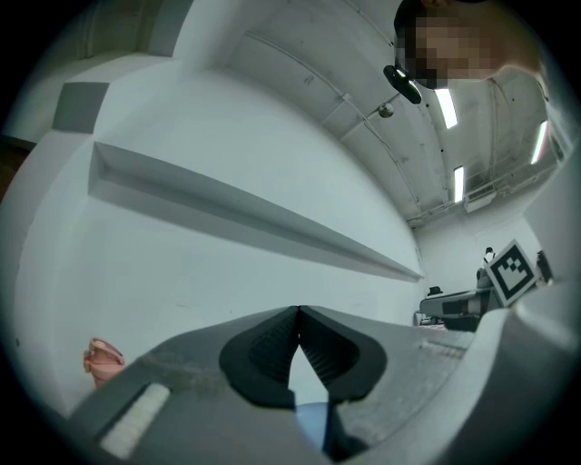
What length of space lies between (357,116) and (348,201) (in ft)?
4.307

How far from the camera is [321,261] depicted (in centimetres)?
84.3

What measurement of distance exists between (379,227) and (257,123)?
4.727 ft

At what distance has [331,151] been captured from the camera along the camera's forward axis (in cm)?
127.4

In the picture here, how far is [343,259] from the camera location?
0.993 m

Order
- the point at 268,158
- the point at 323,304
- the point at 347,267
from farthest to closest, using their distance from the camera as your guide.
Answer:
the point at 347,267, the point at 323,304, the point at 268,158

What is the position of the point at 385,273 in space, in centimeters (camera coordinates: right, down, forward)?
(109.8, 46.1, 144.8)

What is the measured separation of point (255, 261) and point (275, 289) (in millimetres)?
158

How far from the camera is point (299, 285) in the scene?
68.1 cm

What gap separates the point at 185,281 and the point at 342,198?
1044mm

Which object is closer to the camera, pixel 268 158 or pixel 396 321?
pixel 268 158

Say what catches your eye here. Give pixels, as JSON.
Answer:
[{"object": "blue plate", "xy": [309, 425]}]

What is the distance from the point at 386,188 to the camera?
95.46 inches

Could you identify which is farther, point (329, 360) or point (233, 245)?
point (233, 245)

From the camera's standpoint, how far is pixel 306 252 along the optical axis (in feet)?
2.591

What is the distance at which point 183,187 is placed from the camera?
45.4 centimetres

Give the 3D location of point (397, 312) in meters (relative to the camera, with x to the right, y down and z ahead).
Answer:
(1.318, 0.992, 1.375)

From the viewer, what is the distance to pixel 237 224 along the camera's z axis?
0.594 m
